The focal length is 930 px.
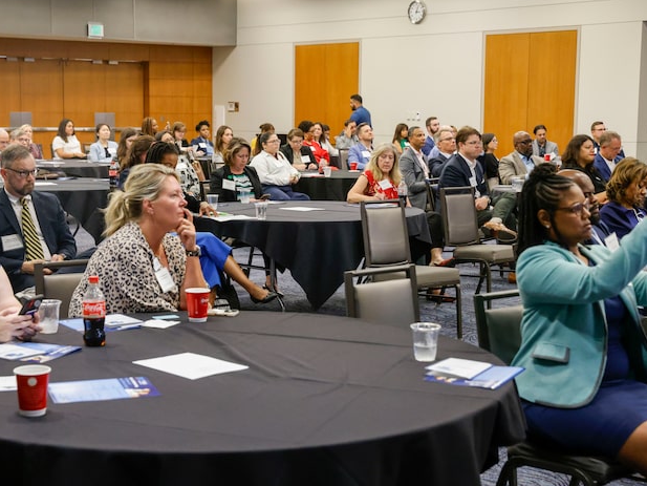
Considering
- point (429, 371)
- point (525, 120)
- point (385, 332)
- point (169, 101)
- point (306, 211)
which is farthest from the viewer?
point (169, 101)

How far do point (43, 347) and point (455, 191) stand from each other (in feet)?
16.4

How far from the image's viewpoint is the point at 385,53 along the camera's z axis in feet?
57.2

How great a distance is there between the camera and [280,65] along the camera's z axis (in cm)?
1934

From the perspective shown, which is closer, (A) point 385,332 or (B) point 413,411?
(B) point 413,411

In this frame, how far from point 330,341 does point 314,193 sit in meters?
8.25

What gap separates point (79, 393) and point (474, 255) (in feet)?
16.7

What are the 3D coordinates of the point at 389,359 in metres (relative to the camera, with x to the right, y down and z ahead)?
(0.20, 0.36, 2.89)

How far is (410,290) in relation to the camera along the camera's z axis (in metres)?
3.92

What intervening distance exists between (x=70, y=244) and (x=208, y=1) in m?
14.7

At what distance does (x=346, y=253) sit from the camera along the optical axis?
669 centimetres

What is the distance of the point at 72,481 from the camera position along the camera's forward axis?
6.71 ft

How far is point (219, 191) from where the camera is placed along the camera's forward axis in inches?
331

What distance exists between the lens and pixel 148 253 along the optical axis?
145 inches

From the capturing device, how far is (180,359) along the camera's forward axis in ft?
9.35

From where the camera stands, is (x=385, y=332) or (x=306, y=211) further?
(x=306, y=211)

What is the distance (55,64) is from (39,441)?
59.1 feet

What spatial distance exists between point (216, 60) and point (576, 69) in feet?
28.6

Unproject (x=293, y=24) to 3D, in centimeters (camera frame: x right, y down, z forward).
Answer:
(-62, -447, 1900)

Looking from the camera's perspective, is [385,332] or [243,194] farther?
[243,194]

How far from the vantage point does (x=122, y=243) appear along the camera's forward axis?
143 inches

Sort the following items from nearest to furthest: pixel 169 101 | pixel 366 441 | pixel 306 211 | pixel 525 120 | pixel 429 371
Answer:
pixel 366 441 < pixel 429 371 < pixel 306 211 < pixel 525 120 < pixel 169 101

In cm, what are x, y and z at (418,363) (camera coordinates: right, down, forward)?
(29, 37, 285)
